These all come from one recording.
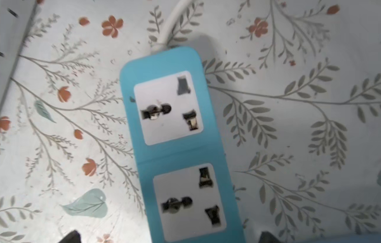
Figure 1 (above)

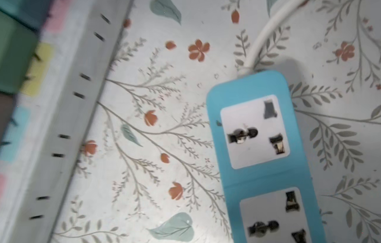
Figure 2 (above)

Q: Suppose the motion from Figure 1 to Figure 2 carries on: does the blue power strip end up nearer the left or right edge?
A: Right.
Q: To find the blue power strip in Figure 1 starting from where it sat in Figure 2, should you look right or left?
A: Left.
